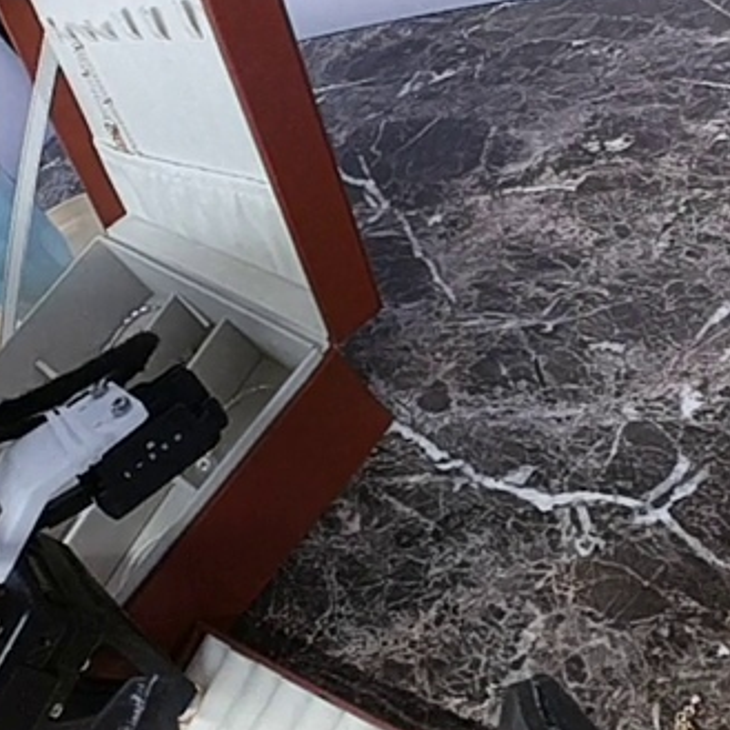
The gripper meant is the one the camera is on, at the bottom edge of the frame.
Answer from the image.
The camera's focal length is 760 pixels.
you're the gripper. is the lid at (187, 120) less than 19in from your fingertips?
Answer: yes
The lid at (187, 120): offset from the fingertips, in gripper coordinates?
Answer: left: 2.7in / up: 1.2in / forward: 10.7in
